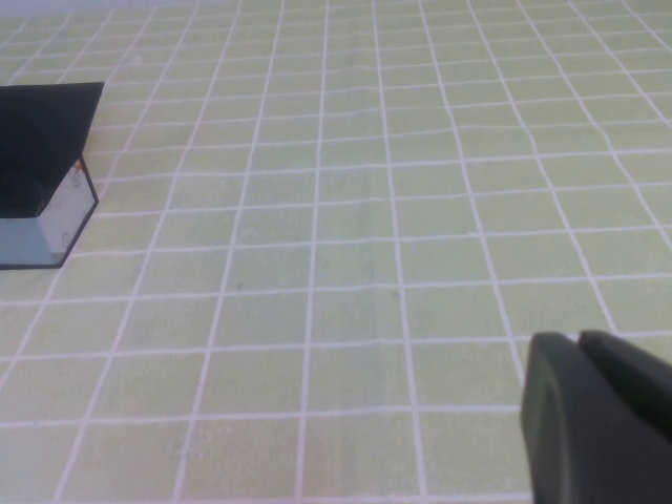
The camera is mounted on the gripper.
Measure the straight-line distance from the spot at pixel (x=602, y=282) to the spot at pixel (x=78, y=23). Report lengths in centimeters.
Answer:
61.4 cm
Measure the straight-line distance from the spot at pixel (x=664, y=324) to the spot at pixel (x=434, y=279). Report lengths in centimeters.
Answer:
11.3 cm
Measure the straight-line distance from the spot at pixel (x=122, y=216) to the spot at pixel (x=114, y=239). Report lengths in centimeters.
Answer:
2.4 cm
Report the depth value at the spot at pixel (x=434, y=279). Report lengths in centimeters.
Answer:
34.6 cm
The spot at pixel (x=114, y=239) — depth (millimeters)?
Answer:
389 mm
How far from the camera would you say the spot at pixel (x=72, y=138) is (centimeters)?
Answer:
37.7 cm
